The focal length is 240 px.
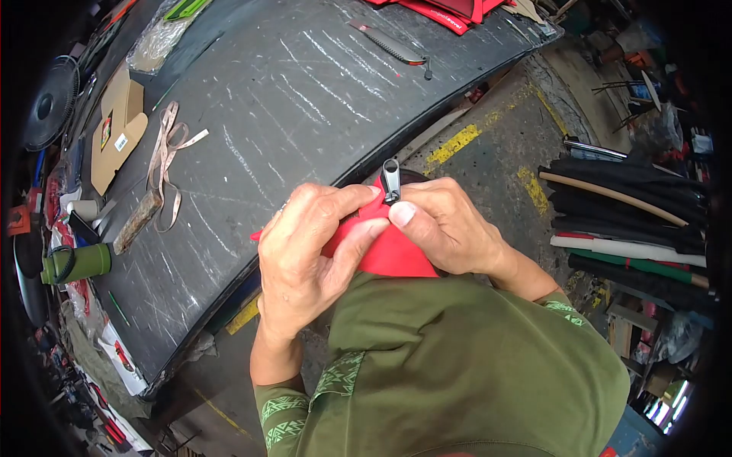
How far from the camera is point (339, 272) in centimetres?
17.6

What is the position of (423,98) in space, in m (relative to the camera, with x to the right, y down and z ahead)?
(0.097, -0.240, 0.341)

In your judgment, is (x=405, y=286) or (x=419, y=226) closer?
(x=419, y=226)

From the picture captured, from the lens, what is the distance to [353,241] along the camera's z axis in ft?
0.554

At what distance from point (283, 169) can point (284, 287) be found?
0.860ft

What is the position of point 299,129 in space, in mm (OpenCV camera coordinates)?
(-112, -184, 350)

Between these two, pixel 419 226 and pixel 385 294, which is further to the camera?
pixel 385 294

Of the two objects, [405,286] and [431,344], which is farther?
[405,286]

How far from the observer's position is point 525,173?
4.023ft

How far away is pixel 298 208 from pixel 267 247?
35mm

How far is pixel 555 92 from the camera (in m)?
1.012

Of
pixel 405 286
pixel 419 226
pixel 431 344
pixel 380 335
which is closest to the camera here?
pixel 419 226

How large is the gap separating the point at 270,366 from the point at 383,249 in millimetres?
216

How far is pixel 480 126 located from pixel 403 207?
4.523ft

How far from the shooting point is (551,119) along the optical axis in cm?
117.0

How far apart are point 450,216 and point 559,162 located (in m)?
1.747

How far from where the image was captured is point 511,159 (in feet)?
3.962

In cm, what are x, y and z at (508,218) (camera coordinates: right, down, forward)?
(86.6, -12.4, 123.7)

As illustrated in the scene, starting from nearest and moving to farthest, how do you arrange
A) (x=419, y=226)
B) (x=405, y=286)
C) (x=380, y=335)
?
1. (x=419, y=226)
2. (x=380, y=335)
3. (x=405, y=286)

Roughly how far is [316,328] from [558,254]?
66.15 inches

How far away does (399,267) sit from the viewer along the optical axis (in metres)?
0.282

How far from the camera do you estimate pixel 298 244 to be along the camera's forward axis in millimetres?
142

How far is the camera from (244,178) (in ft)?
1.176
